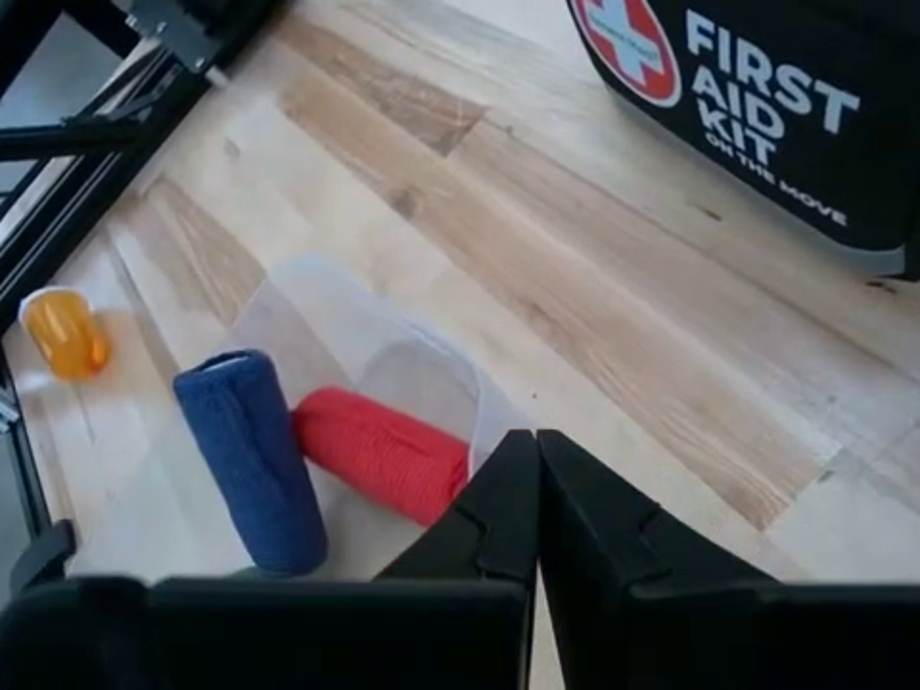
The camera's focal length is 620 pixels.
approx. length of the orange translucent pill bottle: 2.9 inches.
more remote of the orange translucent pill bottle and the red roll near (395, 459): The orange translucent pill bottle.
